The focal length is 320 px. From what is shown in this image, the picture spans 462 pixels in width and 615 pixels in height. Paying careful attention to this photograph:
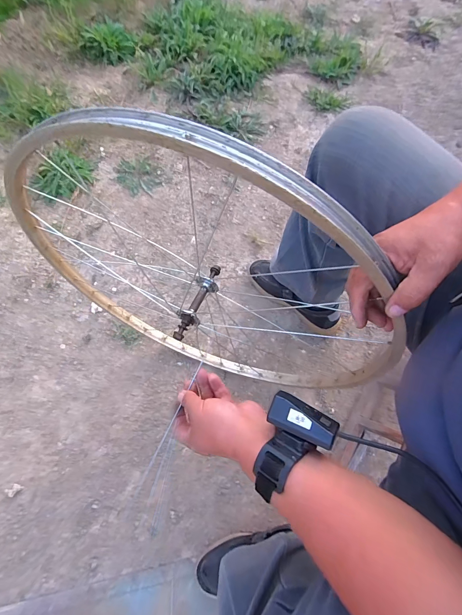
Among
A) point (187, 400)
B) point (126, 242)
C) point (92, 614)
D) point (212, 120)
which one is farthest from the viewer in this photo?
point (212, 120)

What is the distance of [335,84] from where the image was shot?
1.09 metres

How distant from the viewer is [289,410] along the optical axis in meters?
0.33

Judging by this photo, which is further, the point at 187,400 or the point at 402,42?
the point at 402,42

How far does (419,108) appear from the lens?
1053 mm

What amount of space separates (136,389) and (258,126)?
89.4 centimetres

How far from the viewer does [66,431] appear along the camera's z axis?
0.71 meters

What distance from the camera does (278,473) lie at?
12.06 inches

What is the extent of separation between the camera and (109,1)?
3.933ft

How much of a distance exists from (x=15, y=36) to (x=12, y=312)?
1048 mm

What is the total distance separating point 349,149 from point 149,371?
0.62m

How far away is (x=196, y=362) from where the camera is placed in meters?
0.76

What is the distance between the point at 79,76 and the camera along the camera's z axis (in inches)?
44.12

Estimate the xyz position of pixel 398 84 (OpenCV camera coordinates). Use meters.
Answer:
(0.575, -0.765, 1.078)

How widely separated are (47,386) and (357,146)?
0.78 metres

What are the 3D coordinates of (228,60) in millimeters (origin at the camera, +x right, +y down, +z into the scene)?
(-7, -850, 1082)

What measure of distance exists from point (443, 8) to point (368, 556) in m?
1.81

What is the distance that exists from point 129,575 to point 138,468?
0.18 meters

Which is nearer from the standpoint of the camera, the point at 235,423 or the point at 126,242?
the point at 235,423

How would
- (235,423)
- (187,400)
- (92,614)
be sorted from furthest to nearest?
1. (92,614)
2. (187,400)
3. (235,423)

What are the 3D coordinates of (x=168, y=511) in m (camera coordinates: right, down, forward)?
(-0.128, 0.420, 0.661)

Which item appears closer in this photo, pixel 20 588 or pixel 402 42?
pixel 20 588

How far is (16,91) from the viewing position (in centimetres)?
106.3
